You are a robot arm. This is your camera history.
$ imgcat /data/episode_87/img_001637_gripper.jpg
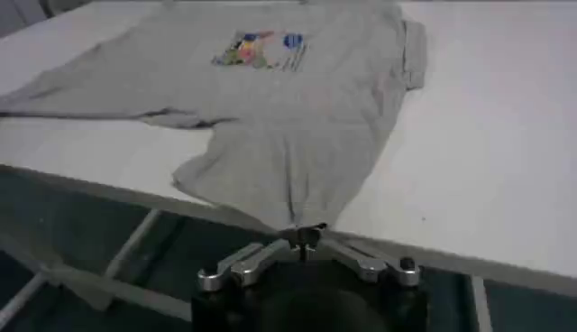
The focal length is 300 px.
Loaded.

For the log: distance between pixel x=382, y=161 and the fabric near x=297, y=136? It's about 8.9 cm.
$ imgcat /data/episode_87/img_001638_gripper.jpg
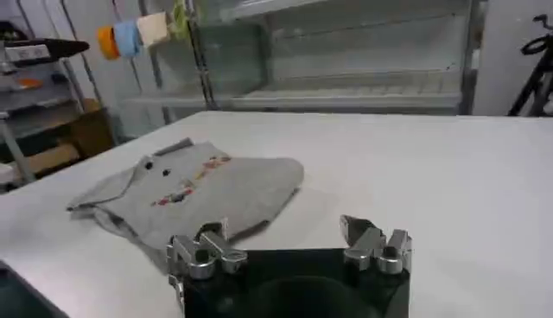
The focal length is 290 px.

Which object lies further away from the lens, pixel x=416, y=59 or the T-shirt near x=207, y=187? The farther one is pixel x=416, y=59.
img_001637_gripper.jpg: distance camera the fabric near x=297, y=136 The fabric near x=297, y=136 sits about 31.2 cm away.
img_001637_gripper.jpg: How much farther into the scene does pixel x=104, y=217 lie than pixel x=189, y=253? Estimated 15.6 cm.
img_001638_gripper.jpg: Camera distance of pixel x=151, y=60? The depth is 203.7 cm.
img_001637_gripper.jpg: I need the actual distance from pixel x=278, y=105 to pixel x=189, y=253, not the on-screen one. Just about 81.2 cm.
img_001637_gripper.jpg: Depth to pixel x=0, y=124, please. The camera is 39.5 cm from pixel x=0, y=124.
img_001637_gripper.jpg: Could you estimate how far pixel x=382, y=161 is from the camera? About 28.8 cm.
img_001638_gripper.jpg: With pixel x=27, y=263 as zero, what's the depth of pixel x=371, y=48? 93.1 cm.
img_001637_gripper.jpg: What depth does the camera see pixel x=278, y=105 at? 36.5 cm.
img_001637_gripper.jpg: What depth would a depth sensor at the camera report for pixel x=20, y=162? 33.7 cm from the camera.
